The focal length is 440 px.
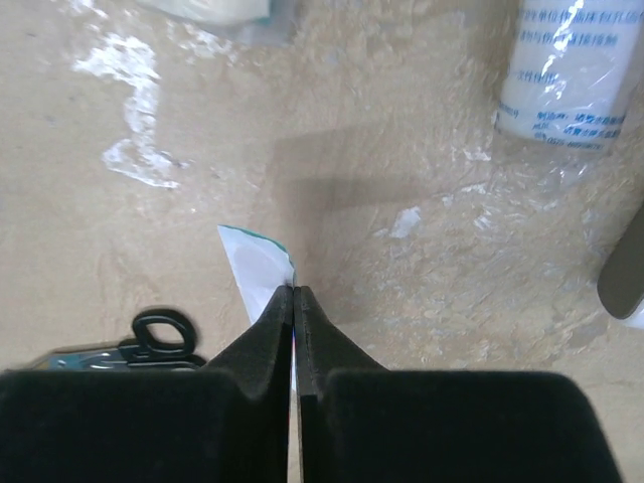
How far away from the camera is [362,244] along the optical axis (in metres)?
0.188

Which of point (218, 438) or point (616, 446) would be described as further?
point (616, 446)

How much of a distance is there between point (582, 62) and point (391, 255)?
0.098 meters

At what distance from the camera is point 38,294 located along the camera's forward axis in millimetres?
224

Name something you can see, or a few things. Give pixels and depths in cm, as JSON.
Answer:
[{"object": "wrapped roll", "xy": [572, 70], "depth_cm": 11.5}]

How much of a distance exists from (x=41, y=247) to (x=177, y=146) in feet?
0.315

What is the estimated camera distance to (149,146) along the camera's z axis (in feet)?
0.571

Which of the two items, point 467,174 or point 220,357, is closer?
point 220,357

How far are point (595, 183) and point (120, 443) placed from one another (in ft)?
0.589

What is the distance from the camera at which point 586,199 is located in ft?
0.550

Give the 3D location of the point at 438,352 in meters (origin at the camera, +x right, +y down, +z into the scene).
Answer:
(0.056, 0.054, 0.214)

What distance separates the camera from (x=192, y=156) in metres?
0.175

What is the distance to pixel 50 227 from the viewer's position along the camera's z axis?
7.88 inches

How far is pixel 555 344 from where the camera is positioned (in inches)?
8.03

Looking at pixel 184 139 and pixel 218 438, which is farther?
pixel 184 139

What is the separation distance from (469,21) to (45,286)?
0.227 metres

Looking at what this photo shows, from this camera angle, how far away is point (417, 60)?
0.489 ft

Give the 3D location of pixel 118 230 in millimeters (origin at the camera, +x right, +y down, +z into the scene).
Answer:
(-94, -5, 197)
